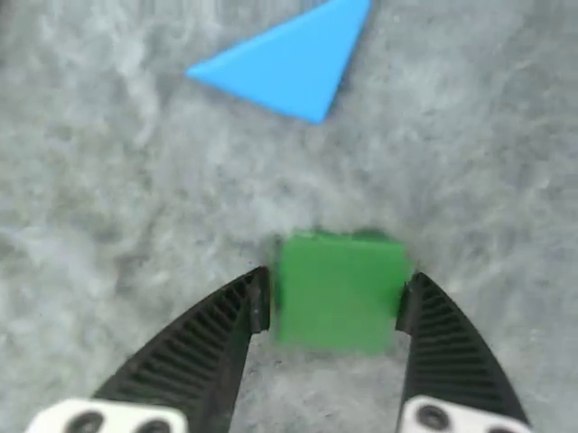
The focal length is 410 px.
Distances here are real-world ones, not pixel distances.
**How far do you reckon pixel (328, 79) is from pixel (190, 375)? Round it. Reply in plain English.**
Just about 3 inches.

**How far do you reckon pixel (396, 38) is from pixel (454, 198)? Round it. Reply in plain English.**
Just about 2 inches.

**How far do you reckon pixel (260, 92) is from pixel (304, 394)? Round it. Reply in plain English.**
Just about 4 inches.

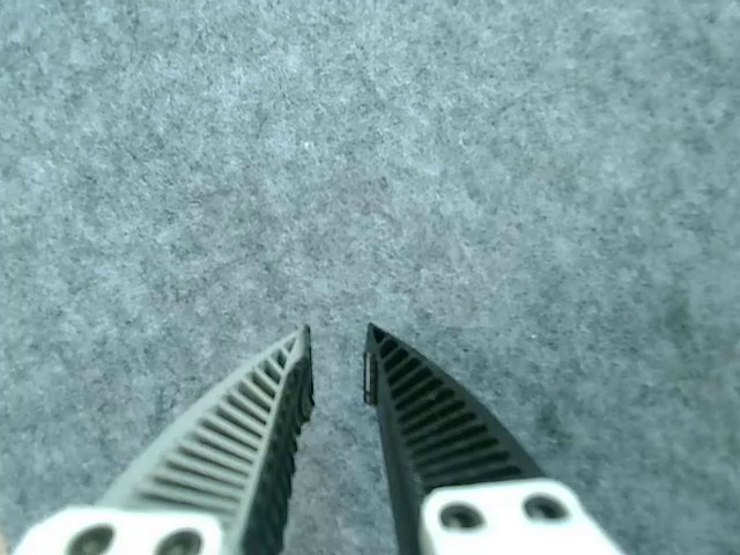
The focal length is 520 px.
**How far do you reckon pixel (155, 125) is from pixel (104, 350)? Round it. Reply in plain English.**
Just about 2 inches.

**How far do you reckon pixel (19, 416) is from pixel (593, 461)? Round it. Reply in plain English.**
Just about 6 inches.

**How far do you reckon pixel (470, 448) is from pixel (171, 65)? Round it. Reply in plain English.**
Just about 5 inches.

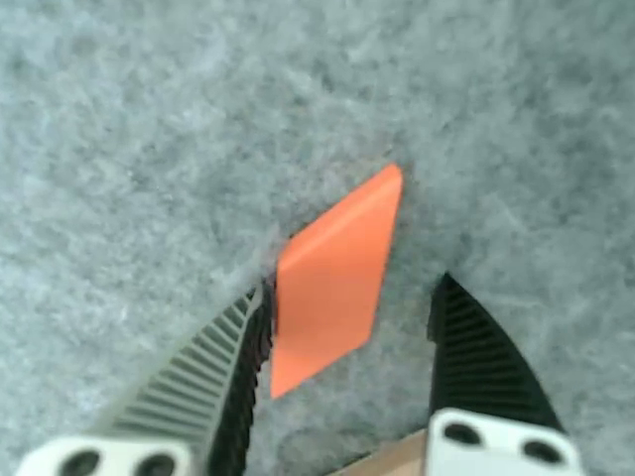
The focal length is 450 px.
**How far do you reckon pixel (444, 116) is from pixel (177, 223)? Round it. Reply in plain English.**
Just about 3 inches.

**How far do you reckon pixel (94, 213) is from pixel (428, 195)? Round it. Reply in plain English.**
Just about 3 inches.

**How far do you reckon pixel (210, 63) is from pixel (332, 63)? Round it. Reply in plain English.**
Just about 1 inch.

